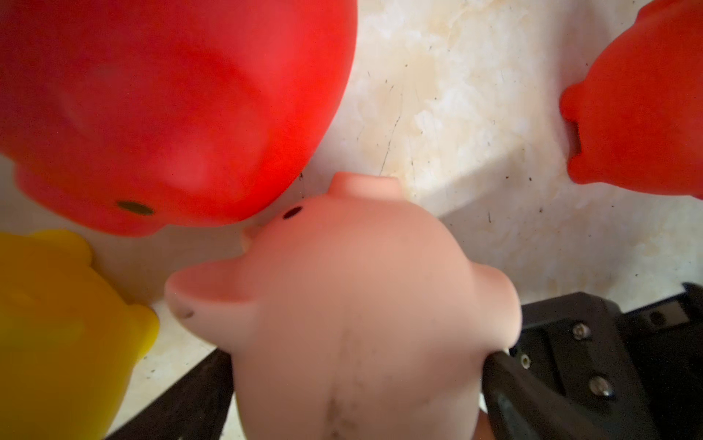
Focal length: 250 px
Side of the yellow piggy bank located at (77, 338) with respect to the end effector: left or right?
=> left
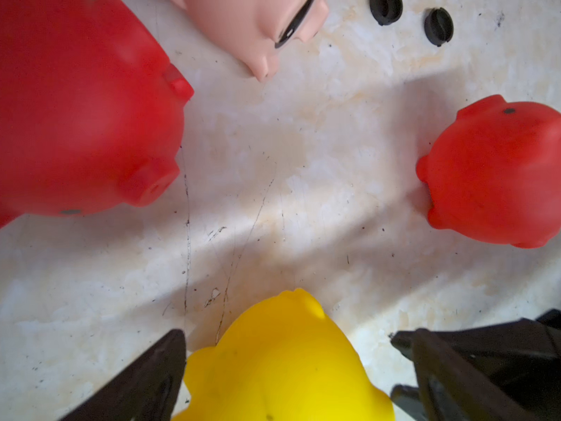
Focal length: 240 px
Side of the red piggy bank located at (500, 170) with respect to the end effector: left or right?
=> right
